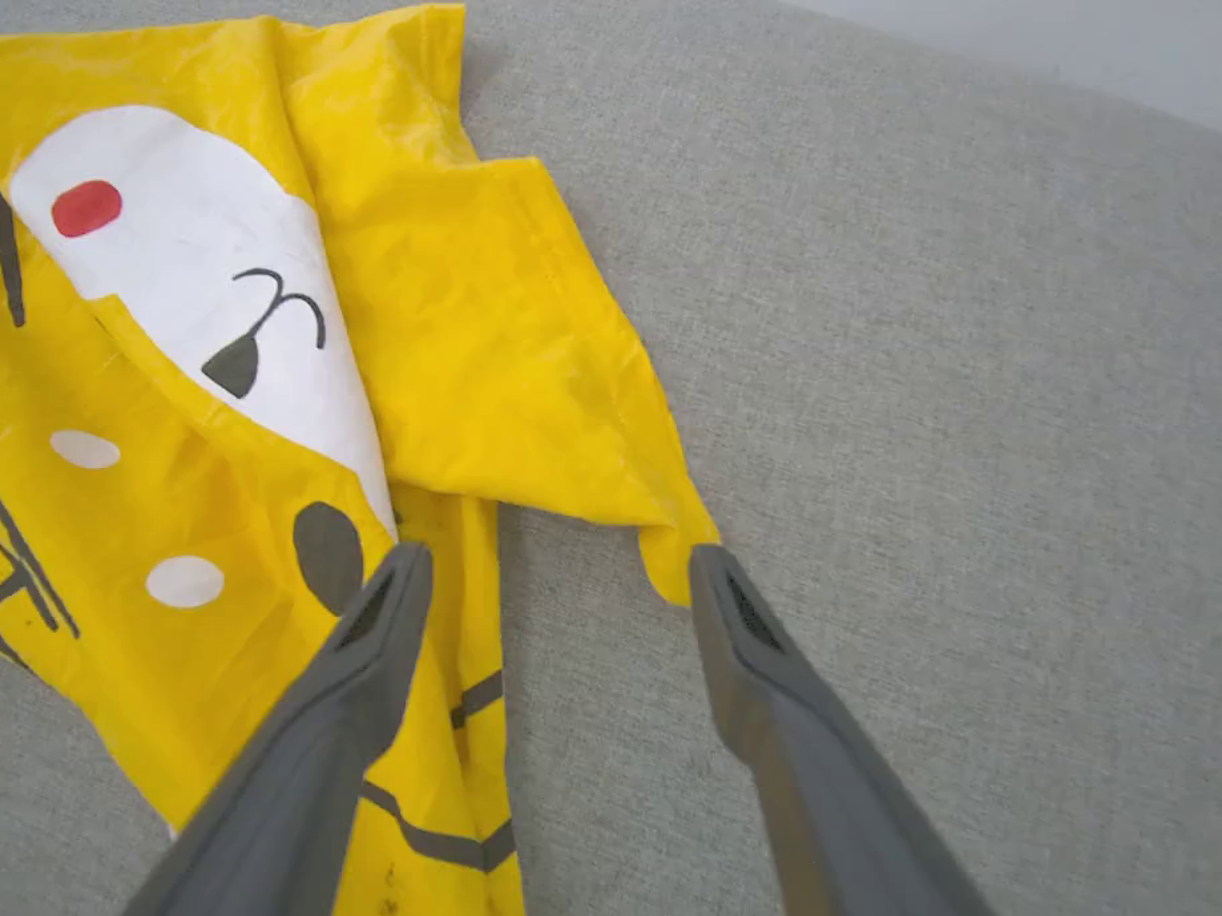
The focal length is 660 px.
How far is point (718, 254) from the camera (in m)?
0.240
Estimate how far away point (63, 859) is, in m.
0.188
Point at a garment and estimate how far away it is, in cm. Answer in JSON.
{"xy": [196, 350], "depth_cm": 19.4}
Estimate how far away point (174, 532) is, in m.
0.187
